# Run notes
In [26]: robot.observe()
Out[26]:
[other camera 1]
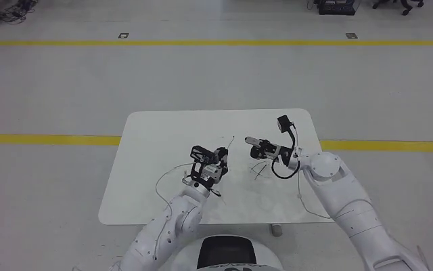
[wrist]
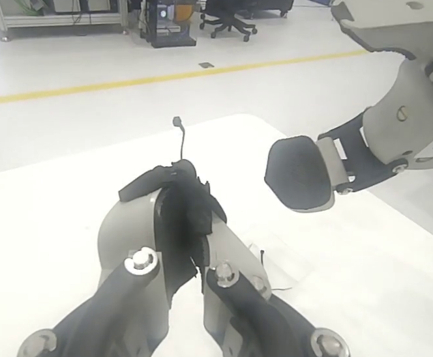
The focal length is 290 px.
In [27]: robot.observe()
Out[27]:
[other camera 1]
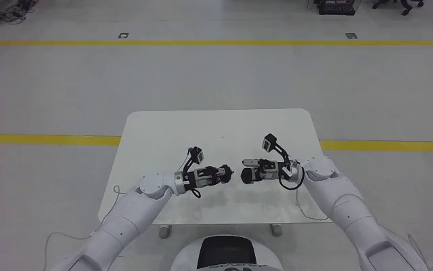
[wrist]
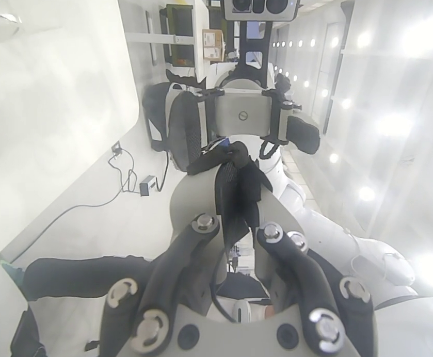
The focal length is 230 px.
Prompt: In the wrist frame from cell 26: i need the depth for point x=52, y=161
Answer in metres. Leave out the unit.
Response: 0.50

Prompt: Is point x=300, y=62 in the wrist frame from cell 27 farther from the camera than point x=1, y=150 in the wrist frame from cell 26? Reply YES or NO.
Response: YES.

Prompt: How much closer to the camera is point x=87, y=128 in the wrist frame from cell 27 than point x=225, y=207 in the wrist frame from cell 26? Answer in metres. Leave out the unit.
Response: 0.09

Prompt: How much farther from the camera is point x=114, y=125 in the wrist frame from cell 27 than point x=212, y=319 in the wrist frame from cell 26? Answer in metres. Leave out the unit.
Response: 0.39

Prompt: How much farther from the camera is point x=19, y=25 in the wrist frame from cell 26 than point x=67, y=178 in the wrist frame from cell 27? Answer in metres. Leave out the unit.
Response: 2.19

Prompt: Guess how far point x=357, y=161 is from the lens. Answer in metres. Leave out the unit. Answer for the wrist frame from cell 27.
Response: 4.79

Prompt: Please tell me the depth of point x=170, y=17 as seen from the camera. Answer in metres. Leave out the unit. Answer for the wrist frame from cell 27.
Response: 2.64

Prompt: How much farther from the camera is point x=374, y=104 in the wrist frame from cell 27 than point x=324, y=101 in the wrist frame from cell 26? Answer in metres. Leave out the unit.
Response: 1.77

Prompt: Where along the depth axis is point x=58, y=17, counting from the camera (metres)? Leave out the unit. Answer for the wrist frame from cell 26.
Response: 2.65

